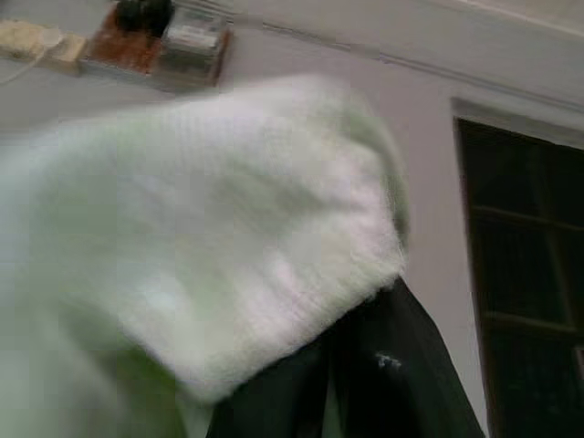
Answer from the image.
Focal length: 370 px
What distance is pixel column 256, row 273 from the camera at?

That's 64 mm.

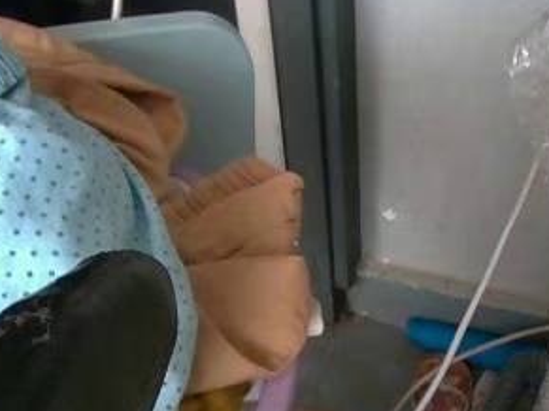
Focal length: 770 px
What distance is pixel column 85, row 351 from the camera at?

That's 77 mm.

